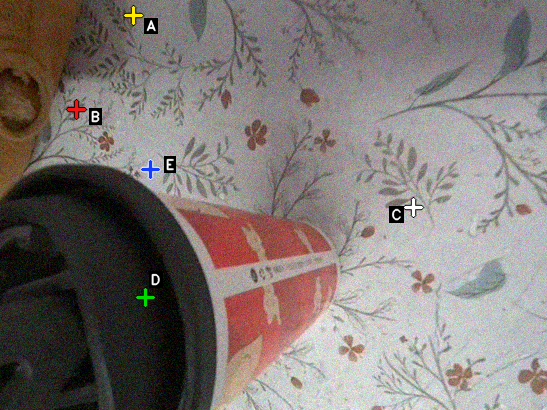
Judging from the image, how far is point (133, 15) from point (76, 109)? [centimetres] 8.2 cm
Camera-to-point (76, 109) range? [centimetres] 35.4 cm
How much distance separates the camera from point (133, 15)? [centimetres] 33.2 cm
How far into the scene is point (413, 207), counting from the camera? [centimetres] 24.9 cm
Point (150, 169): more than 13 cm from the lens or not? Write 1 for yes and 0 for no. 1
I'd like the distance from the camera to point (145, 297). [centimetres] 10.3 cm
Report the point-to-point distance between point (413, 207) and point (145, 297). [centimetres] 18.2 cm
